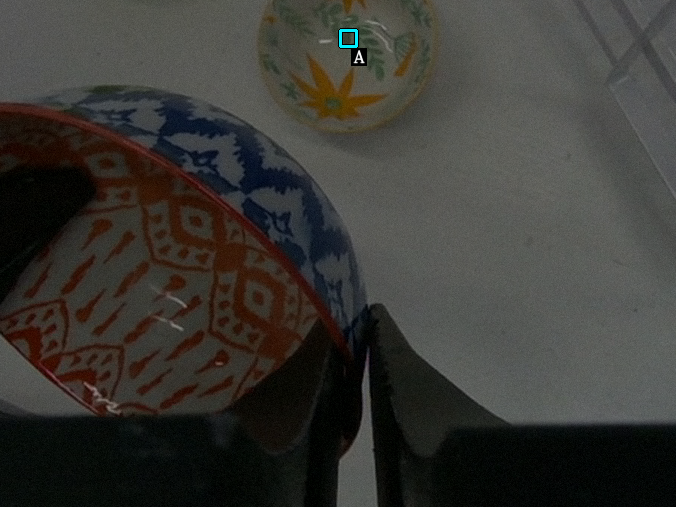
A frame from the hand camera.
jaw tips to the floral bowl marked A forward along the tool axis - 30.4 centimetres.
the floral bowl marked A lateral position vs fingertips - Left by 1.0 centimetres.
